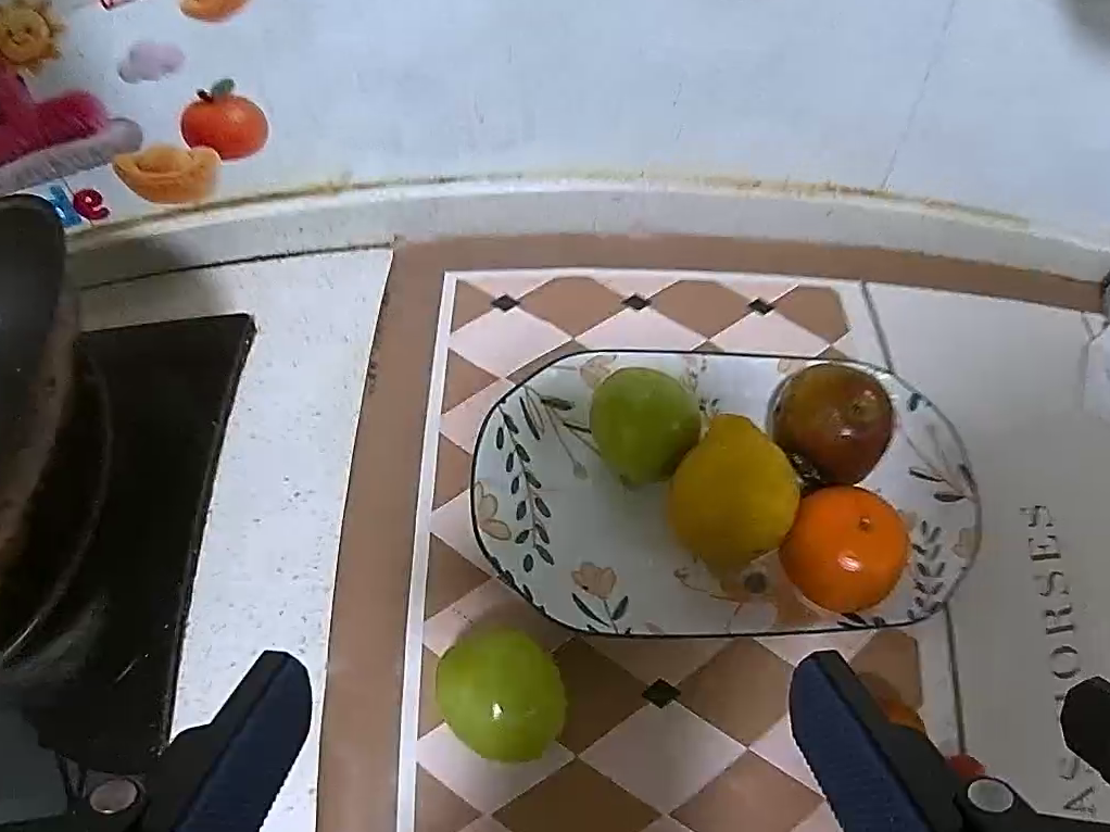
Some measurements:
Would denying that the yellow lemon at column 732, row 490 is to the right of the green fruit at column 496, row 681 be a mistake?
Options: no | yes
yes
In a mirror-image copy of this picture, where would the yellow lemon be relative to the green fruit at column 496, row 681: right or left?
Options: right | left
left
